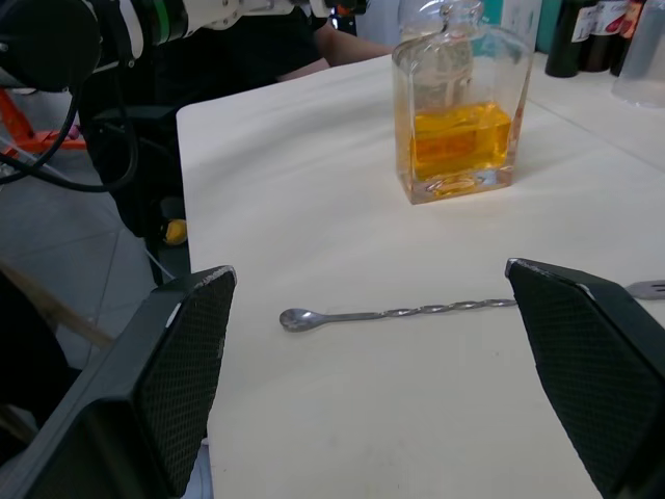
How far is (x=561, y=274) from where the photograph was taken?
83 millimetres

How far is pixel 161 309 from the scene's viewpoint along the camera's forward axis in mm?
69

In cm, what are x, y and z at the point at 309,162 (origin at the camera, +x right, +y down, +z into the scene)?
(-2.4, -8.5, 41.4)

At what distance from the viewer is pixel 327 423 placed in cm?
21.8

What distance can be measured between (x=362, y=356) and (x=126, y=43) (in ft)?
0.936

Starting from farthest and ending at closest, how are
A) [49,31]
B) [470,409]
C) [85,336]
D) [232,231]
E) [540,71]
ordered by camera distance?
[85,336] → [540,71] → [232,231] → [49,31] → [470,409]

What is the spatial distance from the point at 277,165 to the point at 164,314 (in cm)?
36.3

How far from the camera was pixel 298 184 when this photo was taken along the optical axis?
38.9 centimetres

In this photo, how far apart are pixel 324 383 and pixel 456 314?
0.093 m

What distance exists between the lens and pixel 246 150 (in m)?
0.453

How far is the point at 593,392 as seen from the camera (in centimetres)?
7.1

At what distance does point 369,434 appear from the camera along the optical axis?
0.211 metres

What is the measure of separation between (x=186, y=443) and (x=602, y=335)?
0.073 meters

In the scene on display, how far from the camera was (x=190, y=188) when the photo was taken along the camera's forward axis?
41.3 centimetres

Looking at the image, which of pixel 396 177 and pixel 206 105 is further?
pixel 206 105

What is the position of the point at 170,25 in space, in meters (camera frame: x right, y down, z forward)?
(-0.130, -0.177, 0.322)

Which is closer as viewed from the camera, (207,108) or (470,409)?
(470,409)

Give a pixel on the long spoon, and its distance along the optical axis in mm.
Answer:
(416, 310), 263 mm
